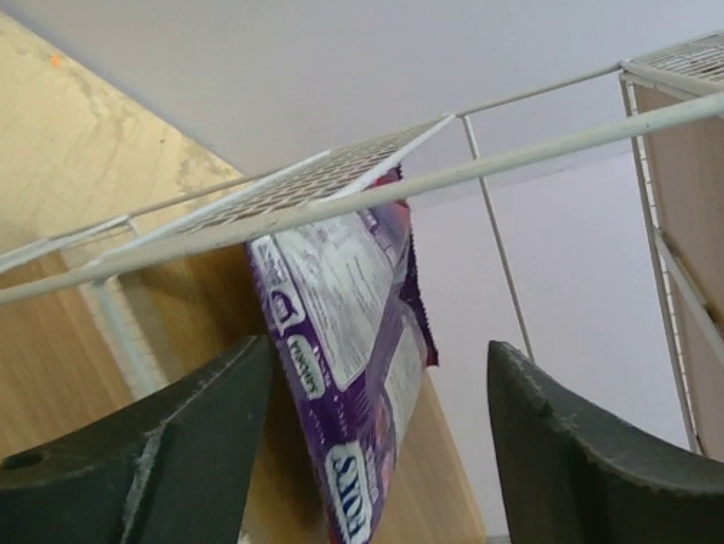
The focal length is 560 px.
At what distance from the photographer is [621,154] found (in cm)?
66.5

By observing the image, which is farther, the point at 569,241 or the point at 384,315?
the point at 569,241

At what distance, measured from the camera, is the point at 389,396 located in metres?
0.231

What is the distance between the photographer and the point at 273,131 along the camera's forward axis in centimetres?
60.6

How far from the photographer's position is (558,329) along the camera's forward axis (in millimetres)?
646

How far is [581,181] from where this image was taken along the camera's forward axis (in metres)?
0.681

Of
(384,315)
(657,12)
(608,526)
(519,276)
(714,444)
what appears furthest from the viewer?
(519,276)

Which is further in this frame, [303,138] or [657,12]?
[303,138]

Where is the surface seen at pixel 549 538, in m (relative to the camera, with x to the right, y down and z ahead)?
(0.031, 0.045, 0.091)

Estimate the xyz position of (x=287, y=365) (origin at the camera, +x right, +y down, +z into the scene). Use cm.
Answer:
(-2.2, 2.8, 17.1)

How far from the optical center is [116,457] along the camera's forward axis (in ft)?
0.257

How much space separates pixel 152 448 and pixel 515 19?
1.609 feet

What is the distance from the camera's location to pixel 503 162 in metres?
0.115

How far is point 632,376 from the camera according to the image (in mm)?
596

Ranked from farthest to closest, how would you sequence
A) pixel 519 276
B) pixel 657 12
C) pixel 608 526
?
pixel 519 276 > pixel 657 12 > pixel 608 526

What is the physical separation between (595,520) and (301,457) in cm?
15.8

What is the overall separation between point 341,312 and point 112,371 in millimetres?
304

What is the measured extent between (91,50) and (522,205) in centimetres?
50.1

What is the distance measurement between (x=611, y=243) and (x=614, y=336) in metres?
0.112

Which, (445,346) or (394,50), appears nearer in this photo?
(394,50)

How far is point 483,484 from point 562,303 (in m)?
0.230

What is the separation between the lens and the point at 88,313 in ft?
1.404

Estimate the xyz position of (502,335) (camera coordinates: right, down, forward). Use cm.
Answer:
(17.2, 7.7, 67.4)
